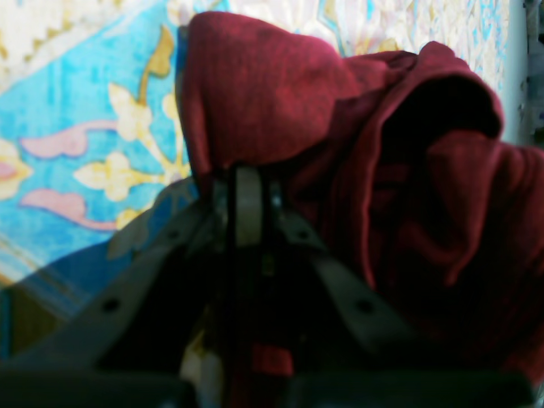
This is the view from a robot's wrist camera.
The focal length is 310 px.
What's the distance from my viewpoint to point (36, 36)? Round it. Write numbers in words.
seven centimetres
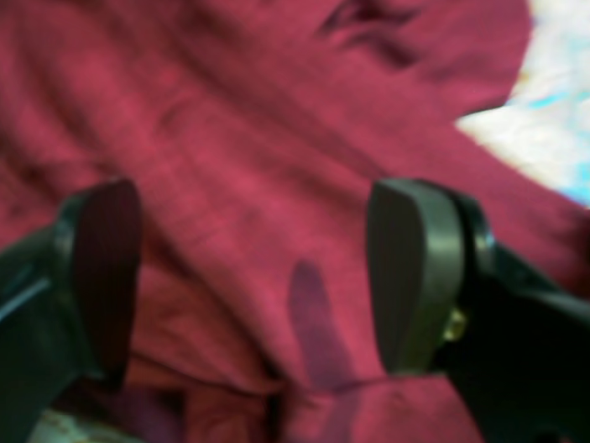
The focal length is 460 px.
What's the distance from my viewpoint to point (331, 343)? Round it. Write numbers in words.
nineteen centimetres
